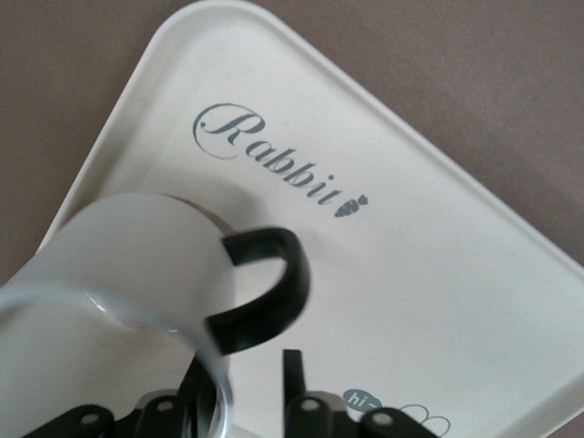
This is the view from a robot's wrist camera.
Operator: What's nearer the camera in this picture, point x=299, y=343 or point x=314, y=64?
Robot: point x=314, y=64
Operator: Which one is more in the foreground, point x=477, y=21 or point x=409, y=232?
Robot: point x=477, y=21
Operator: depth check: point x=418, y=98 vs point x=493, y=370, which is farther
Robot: point x=493, y=370
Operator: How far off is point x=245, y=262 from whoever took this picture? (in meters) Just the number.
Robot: 0.190
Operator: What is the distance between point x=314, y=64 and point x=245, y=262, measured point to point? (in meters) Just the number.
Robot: 0.090
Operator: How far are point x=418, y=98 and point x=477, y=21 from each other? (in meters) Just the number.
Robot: 0.036
